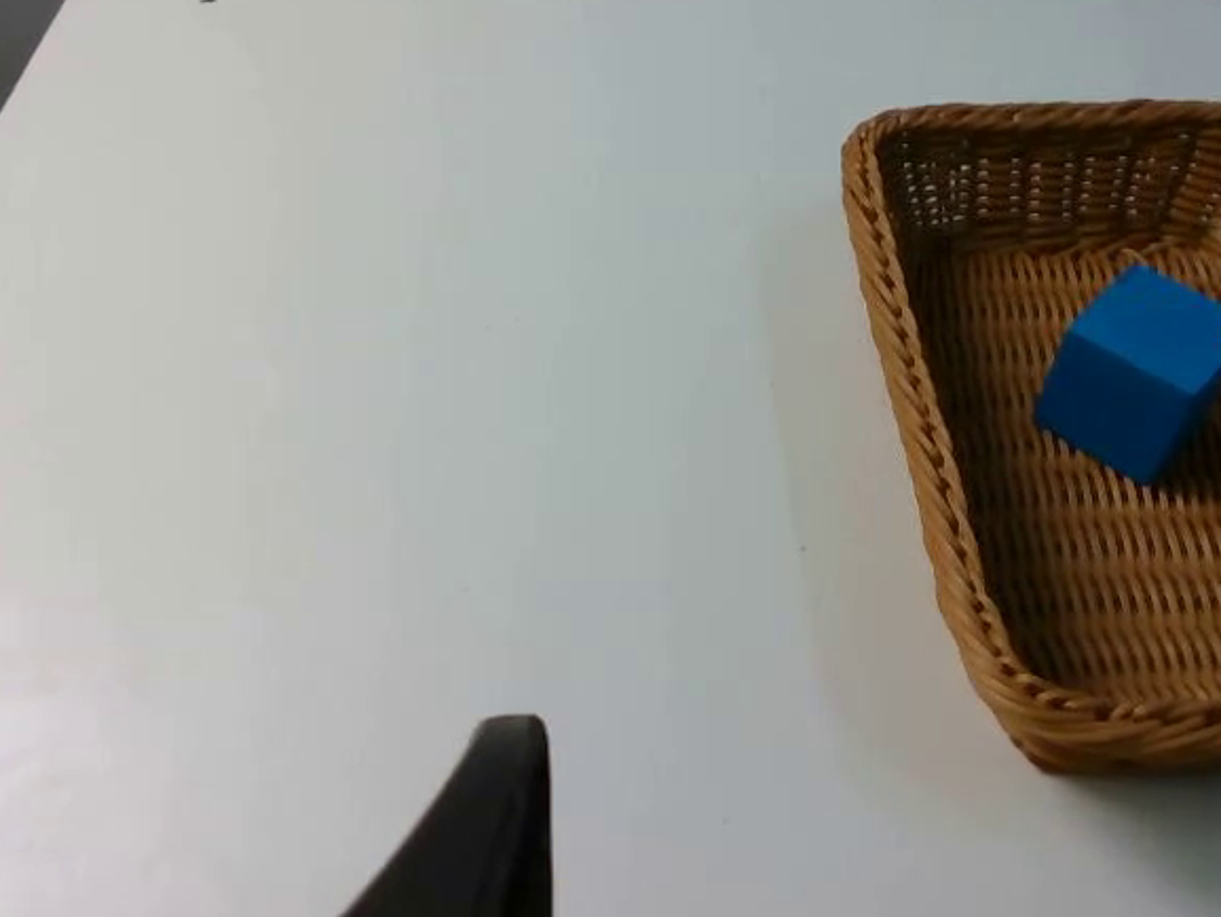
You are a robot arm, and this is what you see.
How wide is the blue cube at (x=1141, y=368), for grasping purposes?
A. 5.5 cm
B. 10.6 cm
A
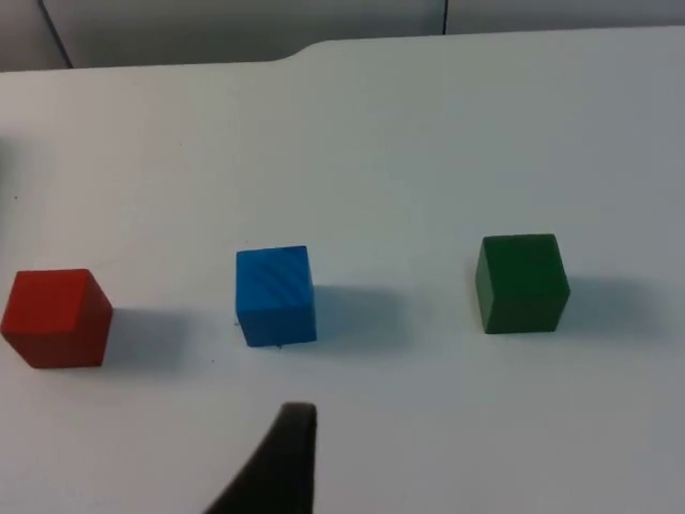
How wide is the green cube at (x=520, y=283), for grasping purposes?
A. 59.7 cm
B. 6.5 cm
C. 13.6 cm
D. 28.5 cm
B
